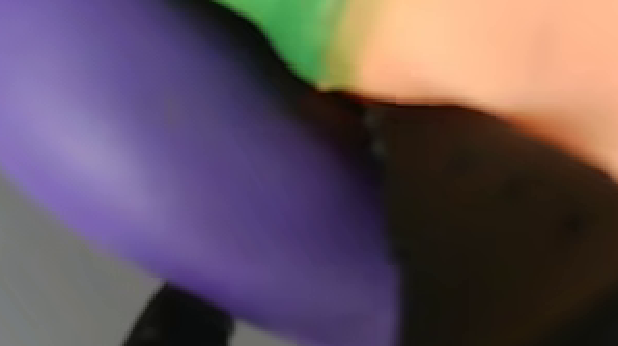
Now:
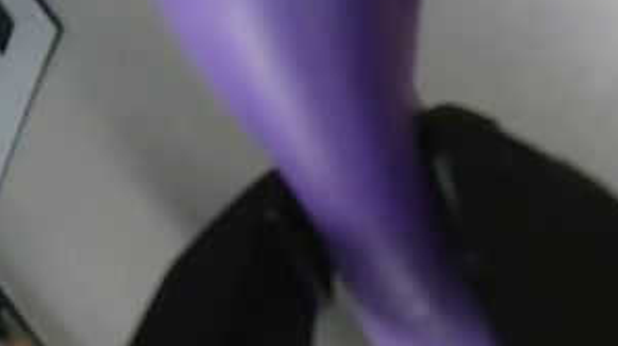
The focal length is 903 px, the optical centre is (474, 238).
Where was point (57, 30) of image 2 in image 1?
out of view
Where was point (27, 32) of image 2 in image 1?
out of view
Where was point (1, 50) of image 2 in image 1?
out of view
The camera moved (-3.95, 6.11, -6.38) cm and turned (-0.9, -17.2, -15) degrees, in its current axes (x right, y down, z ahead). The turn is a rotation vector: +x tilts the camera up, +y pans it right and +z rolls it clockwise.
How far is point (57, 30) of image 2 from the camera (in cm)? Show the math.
Same point in image 1: out of view, so can't triangulate
Depth ≈ 34.2 cm
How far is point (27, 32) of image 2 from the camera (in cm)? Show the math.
Same point in image 1: out of view, so can't triangulate
Depth ≈ 35.4 cm
